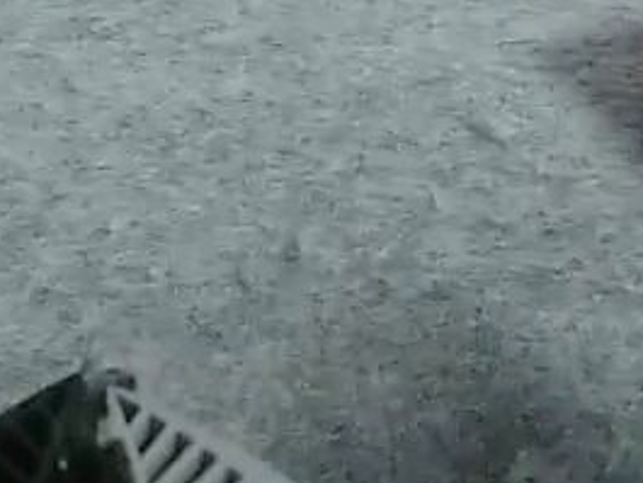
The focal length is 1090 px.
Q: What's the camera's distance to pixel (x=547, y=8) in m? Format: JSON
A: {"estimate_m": 0.396}
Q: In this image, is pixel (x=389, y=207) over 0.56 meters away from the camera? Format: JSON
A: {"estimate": false}
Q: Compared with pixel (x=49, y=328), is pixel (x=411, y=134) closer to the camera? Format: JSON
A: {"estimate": false}
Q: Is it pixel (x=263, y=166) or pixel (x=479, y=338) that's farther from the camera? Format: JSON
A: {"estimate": "pixel (x=263, y=166)"}
